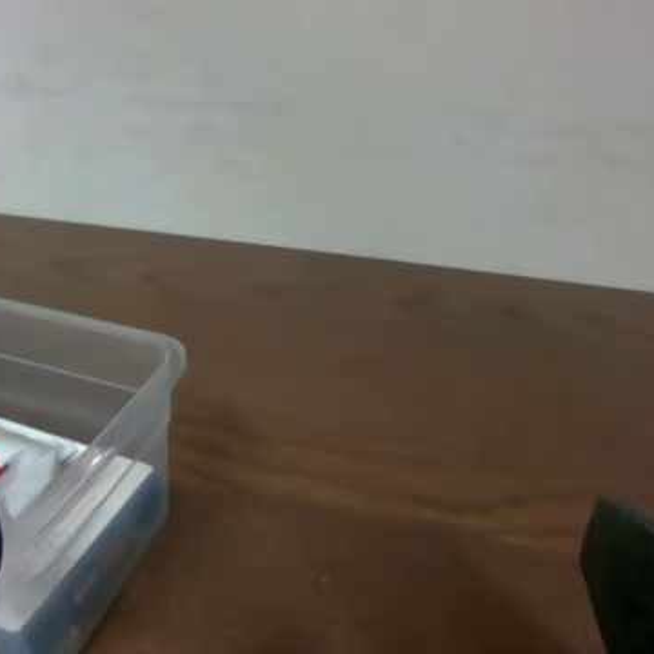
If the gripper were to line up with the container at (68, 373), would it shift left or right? left
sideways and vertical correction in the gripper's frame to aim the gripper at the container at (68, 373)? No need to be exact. left by 5 inches and down by 3 inches
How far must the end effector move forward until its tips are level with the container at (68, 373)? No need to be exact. about 8 inches
